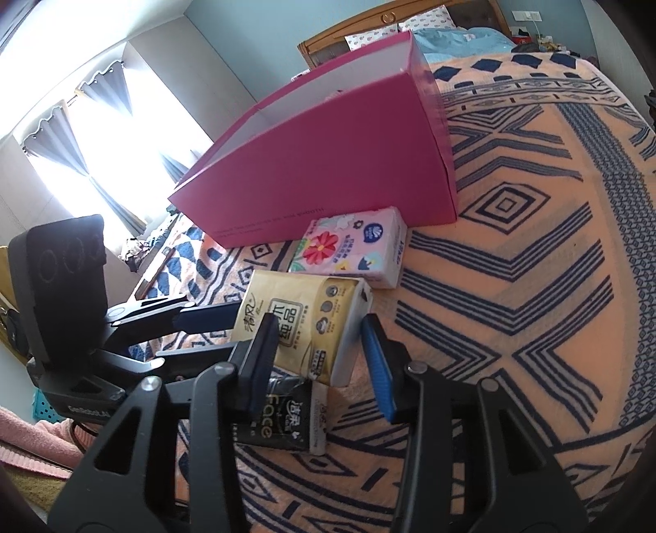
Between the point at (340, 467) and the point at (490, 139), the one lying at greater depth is the point at (490, 139).
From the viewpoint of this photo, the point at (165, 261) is 18 in away.
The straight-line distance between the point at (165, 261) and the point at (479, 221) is 21 in.
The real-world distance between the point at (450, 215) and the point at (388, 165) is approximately 2 in.
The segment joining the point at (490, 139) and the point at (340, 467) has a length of 11 in.
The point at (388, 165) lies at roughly 5 in from the camera.
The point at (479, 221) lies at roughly 6 in from the camera.
